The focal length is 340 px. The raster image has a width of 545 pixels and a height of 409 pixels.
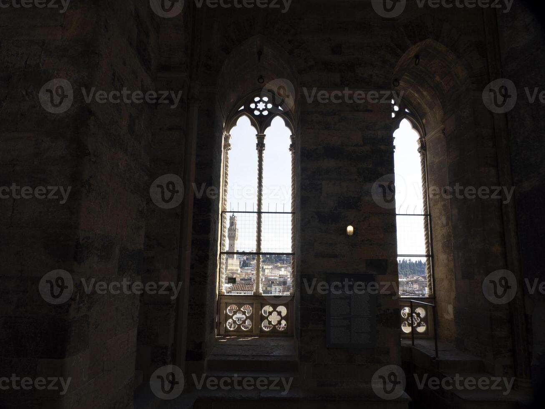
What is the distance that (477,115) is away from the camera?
17.0 feet

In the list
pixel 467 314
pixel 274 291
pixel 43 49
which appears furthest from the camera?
pixel 274 291

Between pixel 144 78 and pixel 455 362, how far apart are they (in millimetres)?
5205

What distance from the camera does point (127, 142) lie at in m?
2.48

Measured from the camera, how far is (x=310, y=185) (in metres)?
4.85

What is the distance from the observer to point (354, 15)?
5.24m

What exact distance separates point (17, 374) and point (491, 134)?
19.8 feet

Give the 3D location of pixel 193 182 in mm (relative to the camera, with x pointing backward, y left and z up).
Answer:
(-4734, 1103, 305)

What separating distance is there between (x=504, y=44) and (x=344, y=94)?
3618mm

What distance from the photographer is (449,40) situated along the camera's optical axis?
5.34 m

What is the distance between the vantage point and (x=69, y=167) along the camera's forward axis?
191 cm

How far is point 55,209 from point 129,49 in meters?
1.30

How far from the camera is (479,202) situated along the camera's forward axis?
4977 millimetres

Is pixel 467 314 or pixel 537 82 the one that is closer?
pixel 537 82

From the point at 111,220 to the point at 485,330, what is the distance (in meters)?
5.06

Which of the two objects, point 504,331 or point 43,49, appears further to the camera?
point 504,331

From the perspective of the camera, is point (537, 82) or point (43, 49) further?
point (43, 49)

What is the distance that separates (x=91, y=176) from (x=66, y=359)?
3.23 ft

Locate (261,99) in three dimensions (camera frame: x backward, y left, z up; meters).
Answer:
(-7.18, 0.24, 2.21)

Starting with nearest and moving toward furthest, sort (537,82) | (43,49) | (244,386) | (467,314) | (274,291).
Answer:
1. (537,82)
2. (43,49)
3. (244,386)
4. (467,314)
5. (274,291)

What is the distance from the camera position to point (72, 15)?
204 centimetres

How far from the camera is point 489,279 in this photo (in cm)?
482

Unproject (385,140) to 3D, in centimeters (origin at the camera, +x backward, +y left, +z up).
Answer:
(-493, -164, 92)
